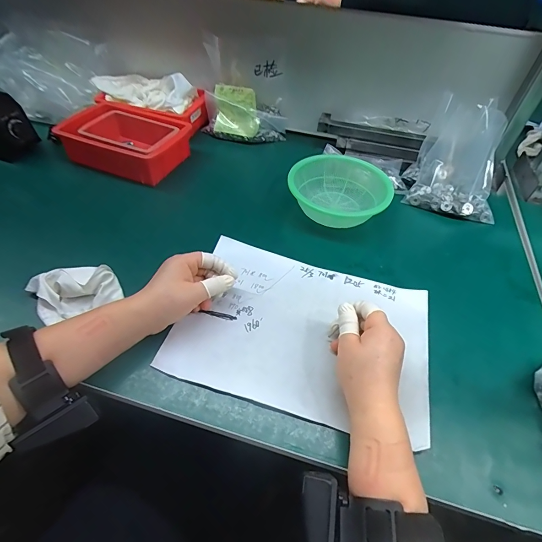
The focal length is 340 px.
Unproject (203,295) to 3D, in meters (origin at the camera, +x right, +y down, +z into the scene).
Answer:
(-0.077, 0.027, 0.382)

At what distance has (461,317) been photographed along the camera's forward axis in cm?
42.6

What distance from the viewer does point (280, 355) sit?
1.265 ft

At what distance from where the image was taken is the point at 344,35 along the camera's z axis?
634mm

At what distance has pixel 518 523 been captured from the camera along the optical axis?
0.29 metres

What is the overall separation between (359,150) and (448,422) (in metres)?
0.52

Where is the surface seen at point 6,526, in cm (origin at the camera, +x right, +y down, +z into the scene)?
(-34.7, 33.6, 44.3)

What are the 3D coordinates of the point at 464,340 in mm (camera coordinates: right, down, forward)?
(233, 84, 406)

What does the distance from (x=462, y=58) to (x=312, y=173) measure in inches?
17.16

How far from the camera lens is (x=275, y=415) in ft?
1.12

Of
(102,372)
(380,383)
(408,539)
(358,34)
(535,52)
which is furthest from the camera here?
(358,34)

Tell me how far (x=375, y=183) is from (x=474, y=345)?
31.3cm

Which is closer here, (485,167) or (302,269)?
(302,269)

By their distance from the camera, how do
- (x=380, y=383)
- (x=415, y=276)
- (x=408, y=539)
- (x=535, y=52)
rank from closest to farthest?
(x=408, y=539)
(x=380, y=383)
(x=415, y=276)
(x=535, y=52)

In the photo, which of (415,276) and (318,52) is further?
(318,52)

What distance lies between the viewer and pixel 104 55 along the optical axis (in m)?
0.70

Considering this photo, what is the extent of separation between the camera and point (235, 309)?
0.42 meters

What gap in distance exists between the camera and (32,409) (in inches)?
12.03

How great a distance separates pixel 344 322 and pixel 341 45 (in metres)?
0.56

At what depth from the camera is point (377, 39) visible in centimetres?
66.1

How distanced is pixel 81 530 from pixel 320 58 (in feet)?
2.77

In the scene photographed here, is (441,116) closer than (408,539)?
No

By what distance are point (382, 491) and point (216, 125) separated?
67.2 centimetres
